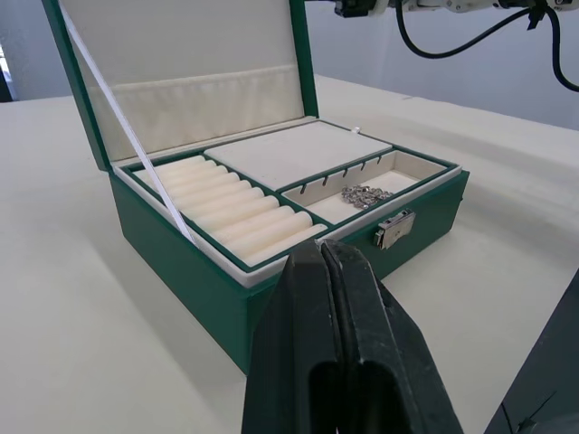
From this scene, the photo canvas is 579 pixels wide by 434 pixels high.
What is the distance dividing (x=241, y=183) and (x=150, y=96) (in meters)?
0.11

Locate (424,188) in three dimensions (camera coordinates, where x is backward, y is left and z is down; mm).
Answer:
(-248, -94, -20)

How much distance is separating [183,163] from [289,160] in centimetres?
8.2

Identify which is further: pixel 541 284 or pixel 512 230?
pixel 512 230

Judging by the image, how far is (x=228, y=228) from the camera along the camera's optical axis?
203mm

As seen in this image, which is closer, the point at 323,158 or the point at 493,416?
the point at 493,416

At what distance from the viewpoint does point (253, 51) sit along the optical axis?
1.124 feet

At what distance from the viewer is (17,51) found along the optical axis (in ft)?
3.01

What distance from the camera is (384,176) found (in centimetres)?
30.9

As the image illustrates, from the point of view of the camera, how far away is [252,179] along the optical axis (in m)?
0.26

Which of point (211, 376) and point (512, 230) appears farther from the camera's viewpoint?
point (512, 230)

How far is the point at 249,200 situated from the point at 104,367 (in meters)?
0.12

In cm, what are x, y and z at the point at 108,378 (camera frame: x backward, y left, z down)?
(-18.2, 9.3, 8.3)

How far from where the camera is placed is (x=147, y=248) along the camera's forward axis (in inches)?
9.62

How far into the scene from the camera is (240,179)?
264mm

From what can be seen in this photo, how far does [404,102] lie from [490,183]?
1.239 ft

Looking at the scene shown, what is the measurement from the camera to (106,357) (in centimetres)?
19.3

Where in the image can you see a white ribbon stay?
[118, 116]
